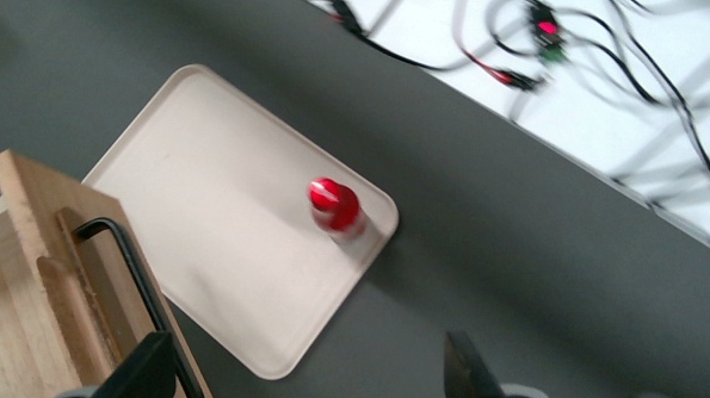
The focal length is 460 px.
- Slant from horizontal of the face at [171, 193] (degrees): 1°
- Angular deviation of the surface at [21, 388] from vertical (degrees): 85°
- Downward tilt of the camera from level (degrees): 78°
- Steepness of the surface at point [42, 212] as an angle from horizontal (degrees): 89°
